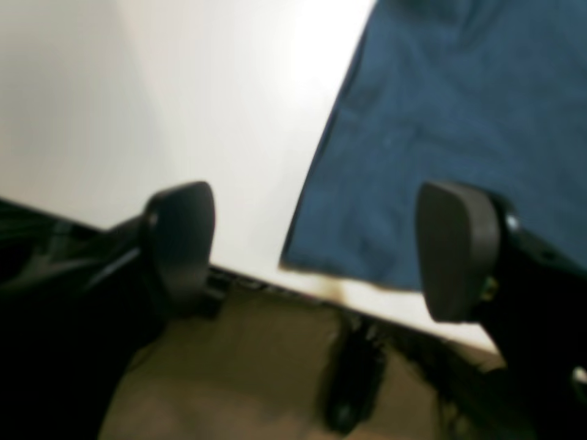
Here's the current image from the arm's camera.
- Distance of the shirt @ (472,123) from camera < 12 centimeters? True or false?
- false
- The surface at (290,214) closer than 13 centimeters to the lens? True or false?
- false
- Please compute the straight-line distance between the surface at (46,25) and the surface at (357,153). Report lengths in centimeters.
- Best guess: 17 centimeters.
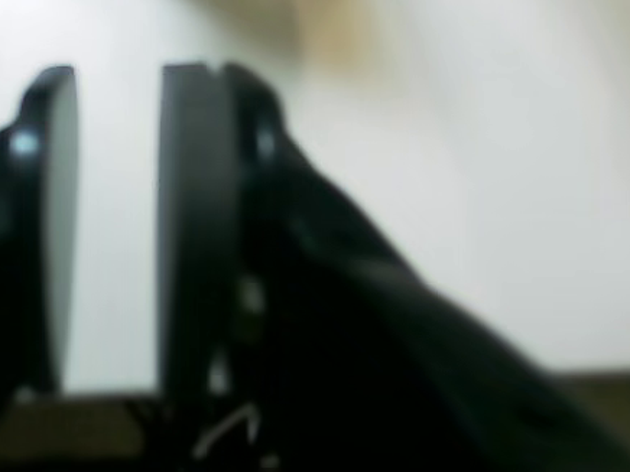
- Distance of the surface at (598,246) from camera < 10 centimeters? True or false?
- false
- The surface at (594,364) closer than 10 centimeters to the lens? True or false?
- false
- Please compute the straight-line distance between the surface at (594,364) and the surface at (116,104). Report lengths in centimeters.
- Best guess: 13 centimeters.
